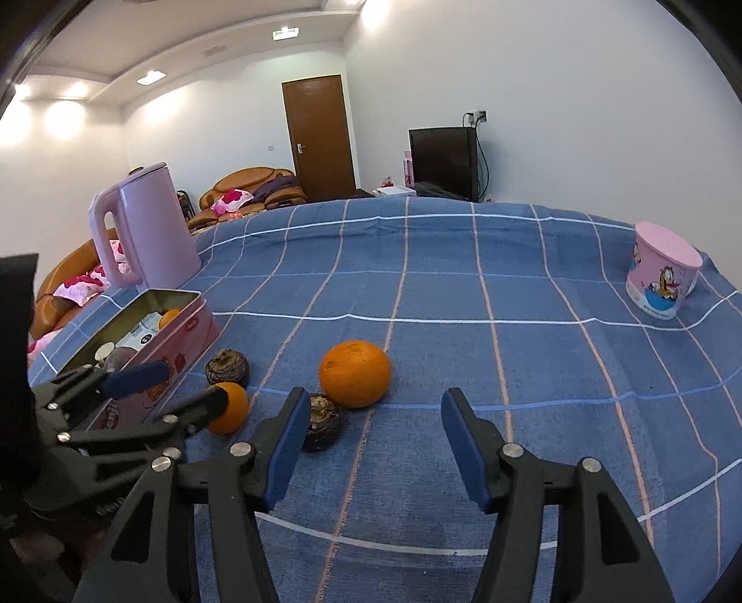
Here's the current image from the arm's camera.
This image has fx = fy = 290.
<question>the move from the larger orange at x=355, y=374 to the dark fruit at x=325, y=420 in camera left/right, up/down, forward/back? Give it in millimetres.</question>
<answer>left: 17; down: 25; back: 12</answer>
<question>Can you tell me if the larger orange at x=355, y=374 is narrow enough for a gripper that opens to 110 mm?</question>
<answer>yes</answer>
